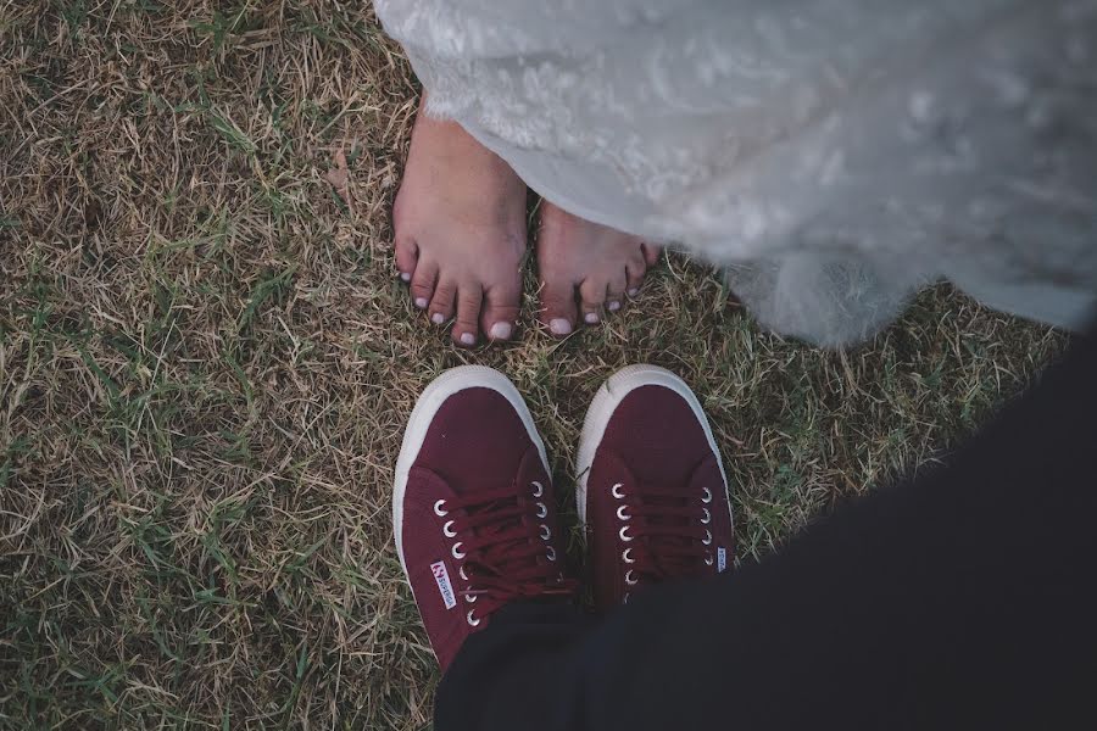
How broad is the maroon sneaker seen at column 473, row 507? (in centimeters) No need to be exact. 11cm
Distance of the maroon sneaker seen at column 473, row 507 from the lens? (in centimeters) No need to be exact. 63cm
